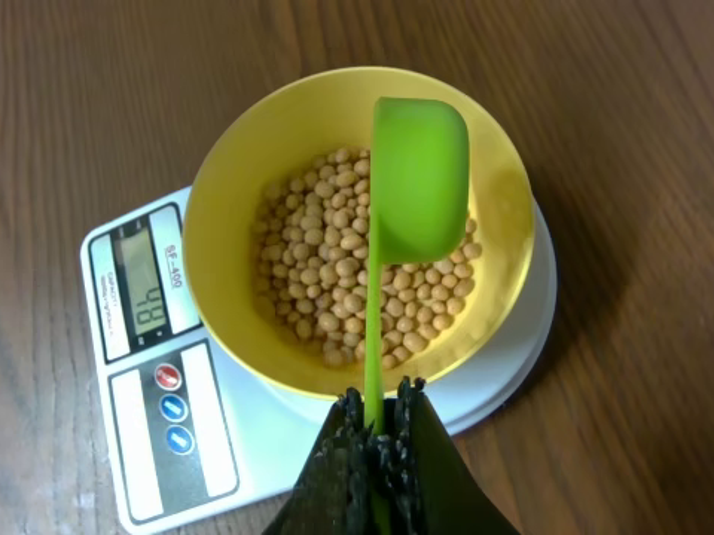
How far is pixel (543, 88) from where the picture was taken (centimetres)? Looks like 25.6 cm.
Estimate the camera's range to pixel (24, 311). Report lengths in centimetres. Depth: 26.5 cm.
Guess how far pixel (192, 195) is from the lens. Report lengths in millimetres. That's 172 mm.
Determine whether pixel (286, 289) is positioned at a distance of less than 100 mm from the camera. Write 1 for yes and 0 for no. 0
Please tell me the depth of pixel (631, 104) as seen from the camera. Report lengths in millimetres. It's roughly 246 mm from the lens.
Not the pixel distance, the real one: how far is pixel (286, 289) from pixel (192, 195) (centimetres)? About 5.0 cm.
